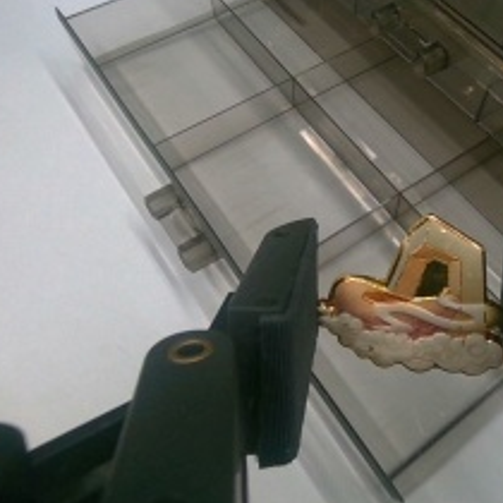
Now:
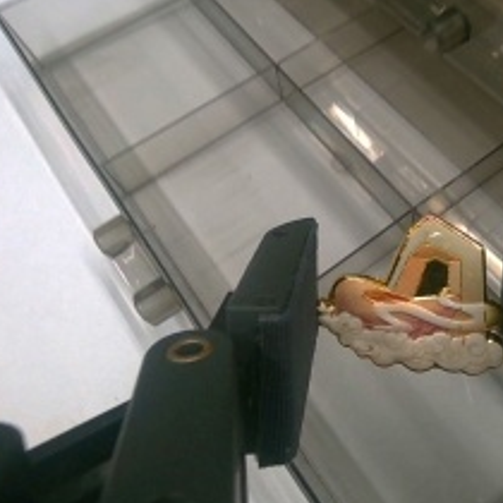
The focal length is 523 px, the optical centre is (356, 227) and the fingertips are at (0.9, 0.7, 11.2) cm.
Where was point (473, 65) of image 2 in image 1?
[448, 87]
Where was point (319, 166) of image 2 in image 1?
[322, 161]
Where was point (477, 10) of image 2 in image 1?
[454, 46]
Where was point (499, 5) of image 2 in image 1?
[470, 44]
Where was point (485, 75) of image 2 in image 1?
[457, 94]
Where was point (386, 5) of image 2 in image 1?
[385, 38]
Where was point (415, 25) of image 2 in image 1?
[407, 54]
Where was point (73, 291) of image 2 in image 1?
[119, 248]
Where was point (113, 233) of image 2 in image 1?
[160, 200]
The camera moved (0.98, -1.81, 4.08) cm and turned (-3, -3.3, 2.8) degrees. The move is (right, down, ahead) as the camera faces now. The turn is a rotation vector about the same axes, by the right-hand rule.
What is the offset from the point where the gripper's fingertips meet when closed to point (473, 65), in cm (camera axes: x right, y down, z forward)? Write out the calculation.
Same point in image 1: (448, 87)
Lens distortion: small
Without the rotation = (448, 87) rotated by (3, 3.3, -2.8) degrees = (473, 50)
Disparity in y = 50 - 65 = -15 px
Pixels from centre = 50 - 227 = -177 px
Depth = (focal length * move down - pixels from centre * move ahead) / disparity = (523 * (-1.81) - (-177) * 4.08) / (-15) = (-946.63 - (-722.16)) / (-15) = -224.47 / (-15) = 15.0 cm
Right of the camera = (x - centre x) * depth / focal length = (473 - 356) * 15.0 / 523 = 3.4 cm
Down from the camera = (y - centre y) * depth / focal length = (65 - 227) * 15.0 / 523 = -4.6 cm
Offset = (right, down, depth) - fingertips = (3.4, -4.6, 15.0) - (0.9, 0.7, 11.2) = (2.5, -5.3, 3.8) cm
Between the fingers? no
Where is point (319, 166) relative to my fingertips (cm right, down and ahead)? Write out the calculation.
Same point in image 1: (322, 161)
Lens distortion: small
Without the rotation = (322, 161) rotated by (3, 3.3, -2.8) degrees = (348, 134)
Disparity in y = 134 - 166 = -32 px
Pixels from centre = 134 - 227 = -93 px
Depth = (focal length * move down - pixels from centre * move ahead) / disparity = (523 * (-1.81) - (-93) * 4.08) / (-32) = (-946.63 - (-379.44)) / (-32) = -567.19 / (-32) = 17.7 cm
Right of the camera = (x - centre x) * depth / focal length = (319 - 356) * 17.7 / 523 = -1.3 cm
Down from the camera = (y - centre y) * depth / focal length = (166 - 227) * 17.7 / 523 = -2.1 cm
Offset = (right, down, depth) - fingertips = (-1.3, -2.1, 17.7) - (0.9, 0.7, 11.2) = (-2.2, -2.8, 6.5) cm
Between the fingers? no
